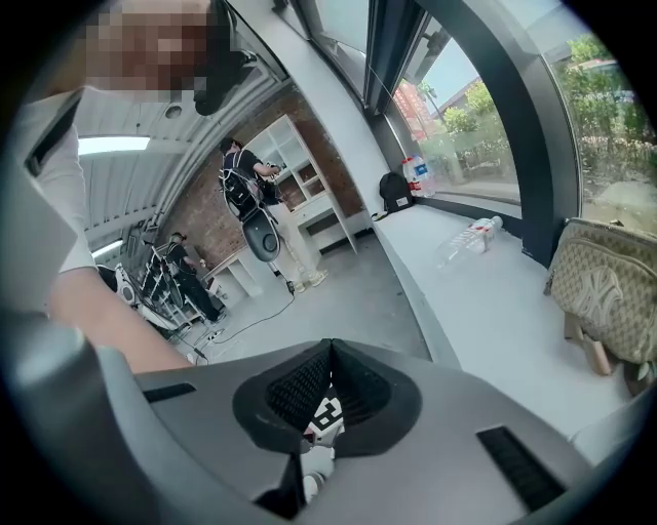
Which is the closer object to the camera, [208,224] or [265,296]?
[265,296]

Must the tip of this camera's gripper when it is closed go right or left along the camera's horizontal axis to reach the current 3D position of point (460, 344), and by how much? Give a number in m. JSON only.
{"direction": "right", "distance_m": 0.188}

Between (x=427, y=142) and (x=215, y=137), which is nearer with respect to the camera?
(x=427, y=142)

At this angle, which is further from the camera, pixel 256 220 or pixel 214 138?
pixel 214 138

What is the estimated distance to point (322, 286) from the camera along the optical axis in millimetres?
1463

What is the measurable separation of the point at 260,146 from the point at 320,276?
6.267 ft

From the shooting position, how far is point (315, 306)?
1226 millimetres

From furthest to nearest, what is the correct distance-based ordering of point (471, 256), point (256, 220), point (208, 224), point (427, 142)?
point (208, 224), point (256, 220), point (427, 142), point (471, 256)

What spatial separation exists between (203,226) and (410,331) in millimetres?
3600

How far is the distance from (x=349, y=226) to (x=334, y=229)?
9.20 inches

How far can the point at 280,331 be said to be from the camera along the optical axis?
3.673ft

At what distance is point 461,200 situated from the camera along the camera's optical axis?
45.1 cm

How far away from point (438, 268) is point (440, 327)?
15.9 centimetres

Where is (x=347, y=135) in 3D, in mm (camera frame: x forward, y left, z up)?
(840, -98, 834)

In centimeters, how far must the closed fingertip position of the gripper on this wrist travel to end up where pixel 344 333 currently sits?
80.5

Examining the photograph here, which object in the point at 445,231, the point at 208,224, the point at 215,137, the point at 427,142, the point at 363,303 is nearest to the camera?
the point at 445,231

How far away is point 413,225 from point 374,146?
0.652 m

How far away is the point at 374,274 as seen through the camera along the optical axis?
3.992ft

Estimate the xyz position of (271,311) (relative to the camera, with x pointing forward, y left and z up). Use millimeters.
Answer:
(1530, 646, -514)

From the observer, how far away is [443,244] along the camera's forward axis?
1.009ft

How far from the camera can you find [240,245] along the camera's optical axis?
2591 mm

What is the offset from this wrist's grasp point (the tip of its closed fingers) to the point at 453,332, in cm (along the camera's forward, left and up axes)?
(8.0, -19.0, -5.3)

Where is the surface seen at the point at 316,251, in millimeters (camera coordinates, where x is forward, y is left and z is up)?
(2323, 240, 169)

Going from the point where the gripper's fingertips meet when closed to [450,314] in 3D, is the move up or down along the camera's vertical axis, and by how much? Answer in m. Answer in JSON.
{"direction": "down", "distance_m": 0.034}

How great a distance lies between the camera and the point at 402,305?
0.790m

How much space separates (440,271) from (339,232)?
2018 mm

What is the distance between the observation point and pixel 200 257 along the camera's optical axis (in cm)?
278.5
